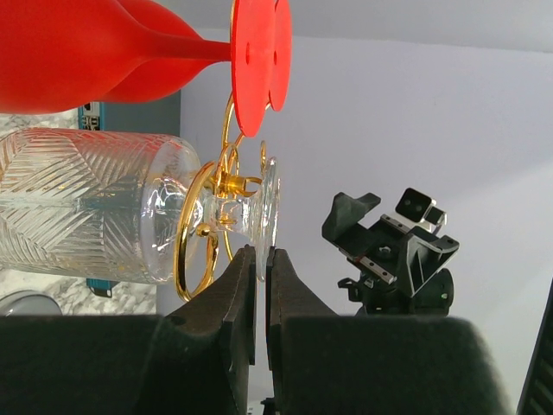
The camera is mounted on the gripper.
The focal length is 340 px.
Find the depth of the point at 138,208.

Close to 12.3 cm.

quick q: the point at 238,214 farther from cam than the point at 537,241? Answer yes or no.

no

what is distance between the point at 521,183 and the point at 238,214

I get 82.1 cm.

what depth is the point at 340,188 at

It's roughly 81.4 cm from the lens.

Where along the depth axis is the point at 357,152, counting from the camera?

79.7 cm or so.

